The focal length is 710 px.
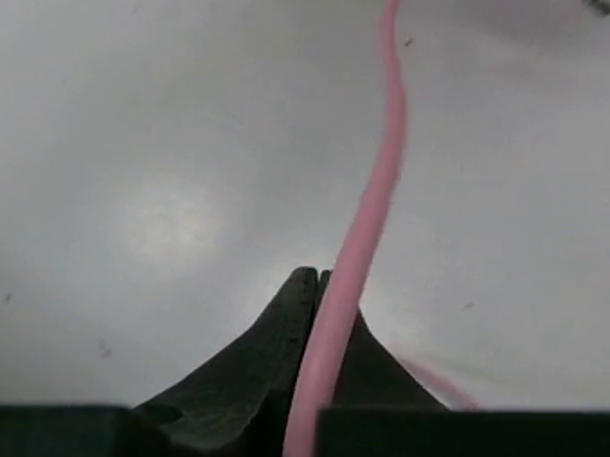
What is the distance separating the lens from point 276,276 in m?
0.38

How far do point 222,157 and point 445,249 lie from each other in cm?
13.7

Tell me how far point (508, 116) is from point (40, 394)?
0.965ft

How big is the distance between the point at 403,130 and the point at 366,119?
0.02 metres

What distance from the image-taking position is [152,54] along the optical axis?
43.6 cm

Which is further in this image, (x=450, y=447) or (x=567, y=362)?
(x=567, y=362)

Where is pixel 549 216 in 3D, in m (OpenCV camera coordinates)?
(0.129, -0.006, 0.365)

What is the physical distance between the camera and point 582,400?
0.34m

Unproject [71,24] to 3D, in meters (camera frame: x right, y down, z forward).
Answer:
(-0.149, -0.131, 0.452)

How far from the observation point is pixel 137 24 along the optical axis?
44.4 cm

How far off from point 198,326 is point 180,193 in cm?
7.7

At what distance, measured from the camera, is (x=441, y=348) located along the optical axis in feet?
1.17

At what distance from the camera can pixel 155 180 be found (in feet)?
1.35

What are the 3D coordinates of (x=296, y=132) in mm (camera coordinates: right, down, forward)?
(-5, -55, 404)

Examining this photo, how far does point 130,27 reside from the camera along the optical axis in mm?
444

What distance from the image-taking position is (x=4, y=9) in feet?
1.52

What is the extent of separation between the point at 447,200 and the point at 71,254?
0.695 feet

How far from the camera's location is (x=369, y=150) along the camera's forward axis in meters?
0.39

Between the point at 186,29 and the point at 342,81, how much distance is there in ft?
0.35

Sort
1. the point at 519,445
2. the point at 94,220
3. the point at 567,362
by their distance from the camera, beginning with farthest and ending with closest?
the point at 94,220 > the point at 567,362 > the point at 519,445

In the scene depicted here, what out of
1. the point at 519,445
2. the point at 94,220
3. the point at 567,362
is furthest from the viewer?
the point at 94,220

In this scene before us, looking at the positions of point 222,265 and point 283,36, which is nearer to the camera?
point 222,265

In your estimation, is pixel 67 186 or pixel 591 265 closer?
pixel 591 265
